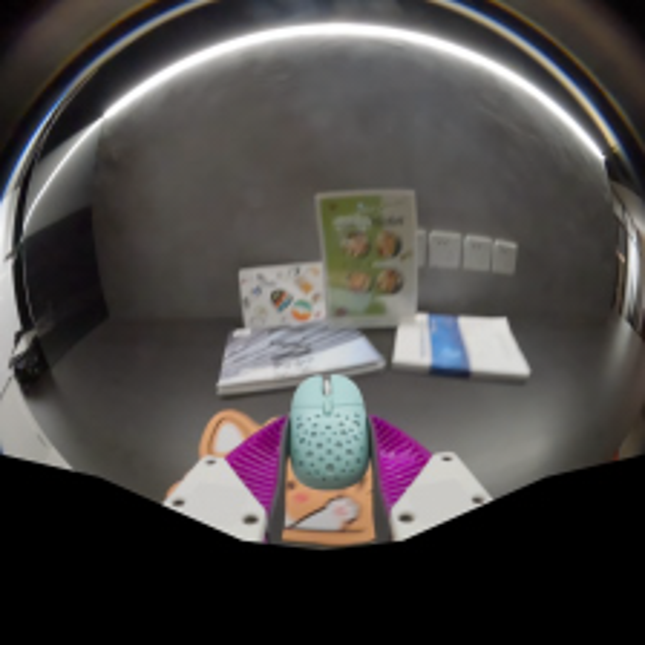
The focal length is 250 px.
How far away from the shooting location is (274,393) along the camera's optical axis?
414 millimetres

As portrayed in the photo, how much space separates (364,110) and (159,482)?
2.725 feet

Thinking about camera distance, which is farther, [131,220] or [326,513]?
[131,220]

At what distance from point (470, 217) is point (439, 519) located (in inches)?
26.75

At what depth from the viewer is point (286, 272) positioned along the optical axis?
61.6 centimetres

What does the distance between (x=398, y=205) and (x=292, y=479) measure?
524 mm

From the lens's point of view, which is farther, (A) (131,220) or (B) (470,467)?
(A) (131,220)

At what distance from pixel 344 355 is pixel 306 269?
0.820 feet

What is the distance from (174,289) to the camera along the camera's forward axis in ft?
2.268

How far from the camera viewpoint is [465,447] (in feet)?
0.903

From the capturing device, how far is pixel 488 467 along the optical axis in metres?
0.233

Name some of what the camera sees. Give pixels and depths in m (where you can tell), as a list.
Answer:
- smaller card (280, 289): 0.621 m
- green illustrated card (367, 254): 0.532 m
- mint-green mouse (329, 433)
- flat book (295, 358): 0.487 m
- small orange mat (323, 516): 0.210 m

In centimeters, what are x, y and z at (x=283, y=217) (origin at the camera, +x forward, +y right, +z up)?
(58.3, -9.8, 25.9)

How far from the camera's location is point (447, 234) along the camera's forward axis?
0.556 meters

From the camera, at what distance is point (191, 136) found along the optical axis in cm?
48.7

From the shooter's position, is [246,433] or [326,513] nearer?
[326,513]

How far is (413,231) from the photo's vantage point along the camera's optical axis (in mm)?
497

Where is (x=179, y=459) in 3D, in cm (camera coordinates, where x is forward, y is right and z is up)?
(27.3, -20.3, -19.5)
